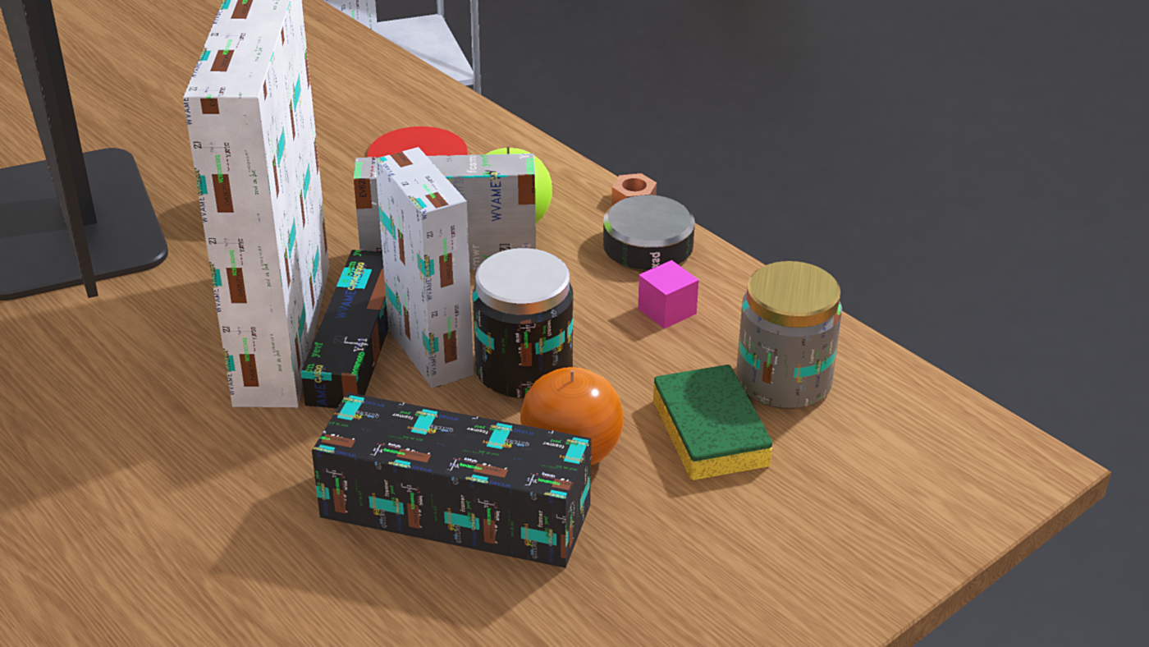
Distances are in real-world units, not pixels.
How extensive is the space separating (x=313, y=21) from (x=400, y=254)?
66.0 cm

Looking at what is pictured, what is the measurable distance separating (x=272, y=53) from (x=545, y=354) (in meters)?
0.322

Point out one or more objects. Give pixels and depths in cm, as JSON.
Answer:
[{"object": "sponge", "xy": [711, 422], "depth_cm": 128.5}]

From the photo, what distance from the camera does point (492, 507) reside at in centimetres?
117.6

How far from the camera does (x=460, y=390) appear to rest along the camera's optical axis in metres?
1.357

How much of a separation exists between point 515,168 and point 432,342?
202 millimetres

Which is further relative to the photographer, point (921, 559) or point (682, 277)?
point (682, 277)

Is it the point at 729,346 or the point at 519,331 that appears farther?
the point at 729,346

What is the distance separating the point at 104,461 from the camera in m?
1.284

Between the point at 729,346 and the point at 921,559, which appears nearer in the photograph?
the point at 921,559

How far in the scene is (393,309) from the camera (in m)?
1.390

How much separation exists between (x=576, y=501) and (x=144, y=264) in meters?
0.528

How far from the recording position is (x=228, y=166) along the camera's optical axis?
1.196 metres

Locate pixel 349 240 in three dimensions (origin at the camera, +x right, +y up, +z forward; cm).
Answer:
(-21.4, 7.9, 153.3)

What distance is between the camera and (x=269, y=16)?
1.263m

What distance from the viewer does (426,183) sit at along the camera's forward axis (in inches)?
50.58

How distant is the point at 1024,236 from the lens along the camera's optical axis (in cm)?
270.6

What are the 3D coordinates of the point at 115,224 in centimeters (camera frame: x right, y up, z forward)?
(-43.6, 9.4, 153.4)
